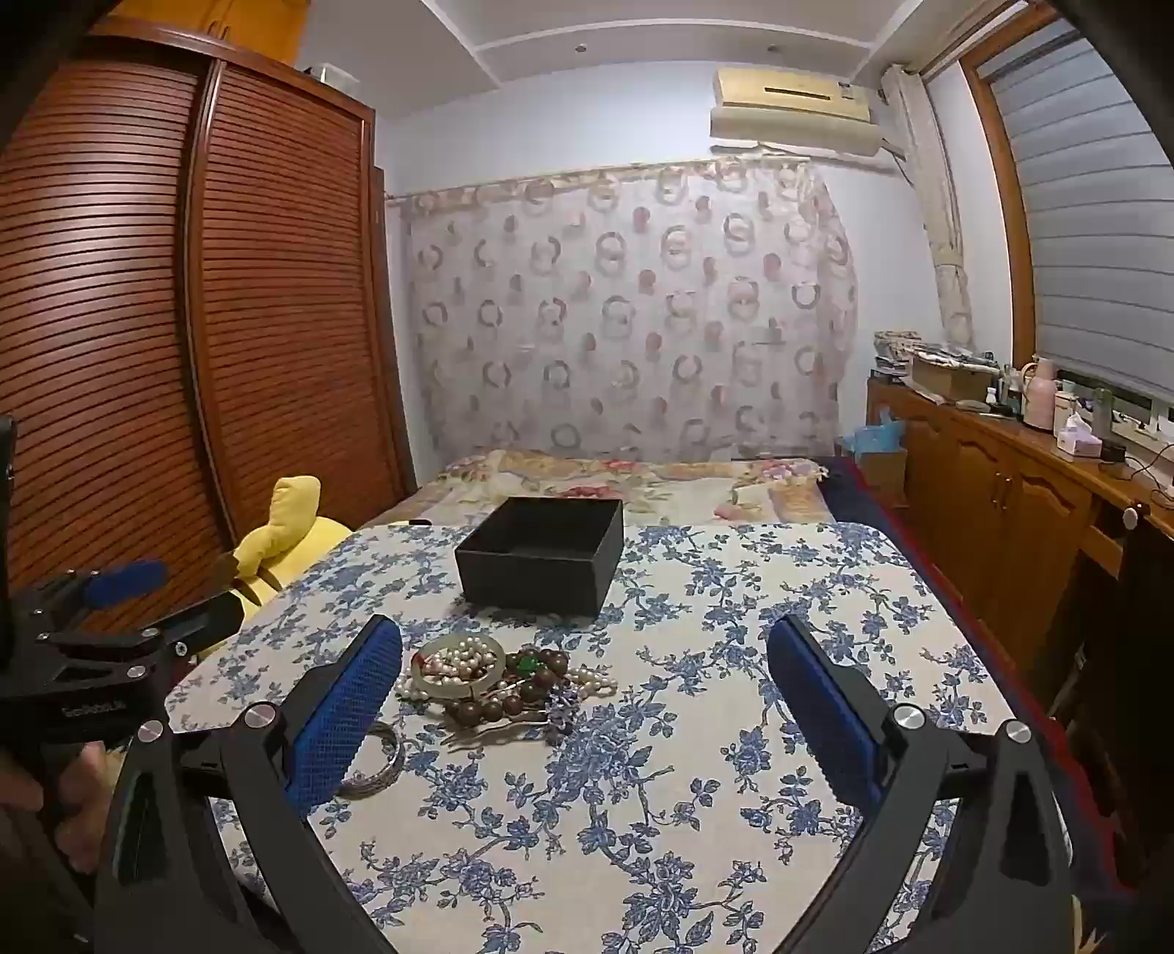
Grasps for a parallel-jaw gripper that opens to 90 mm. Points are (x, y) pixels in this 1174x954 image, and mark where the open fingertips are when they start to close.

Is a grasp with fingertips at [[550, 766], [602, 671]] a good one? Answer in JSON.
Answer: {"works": false, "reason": "slips"}

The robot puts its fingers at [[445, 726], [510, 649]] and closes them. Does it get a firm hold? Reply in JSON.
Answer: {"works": true}

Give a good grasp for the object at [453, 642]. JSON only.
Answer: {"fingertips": [[445, 730], [512, 651]]}

